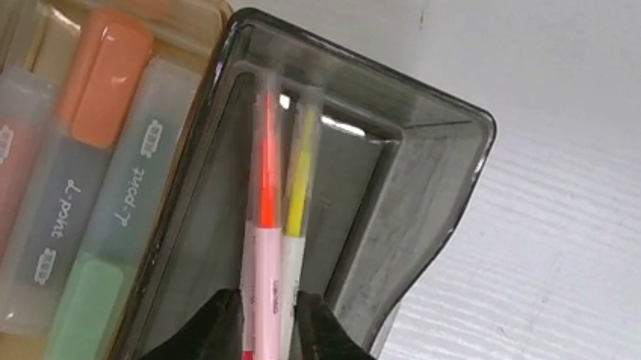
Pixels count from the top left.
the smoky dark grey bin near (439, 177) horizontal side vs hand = right
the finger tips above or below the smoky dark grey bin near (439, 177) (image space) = below
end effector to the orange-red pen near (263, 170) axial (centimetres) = 6.8
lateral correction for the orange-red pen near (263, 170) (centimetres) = left by 0.4
